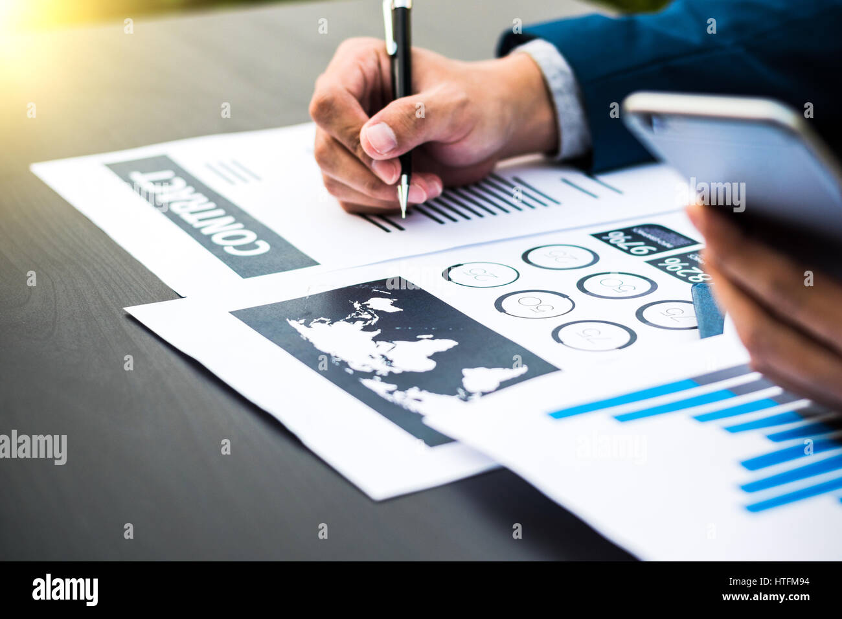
Depth estimate for the white paper document seen at [300, 220], please. (Unit: mm) Use a full sentence.
Measured from the camera, the white paper document seen at [300, 220] is 602 millimetres away.
Please tell me the depth of the surface at [530, 235] as seen from the camera. (Unit: mm) Use a full sentence.
The distance from the camera to the surface at [530, 235] is 585 millimetres.
Report the point-to-point distance between the surface at [270, 424] and the white shirt cuff seen at [561, 97]. (Unit: mm) Use a full sentence.
The distance separating the surface at [270, 424] and the white shirt cuff seen at [561, 97] is roughly 268 millimetres.
Which is closest to the camera between the surface at [142, 296] and the white shirt cuff? Use a full sentence.
In the comparison between the surface at [142, 296] and the white shirt cuff, the closer to the camera is the surface at [142, 296].
how far away is the surface at [162, 286] from the camera in this shot
(Unit: mm) Use a full sentence.
The camera is separated from the surface at [162, 286] by 539 millimetres.
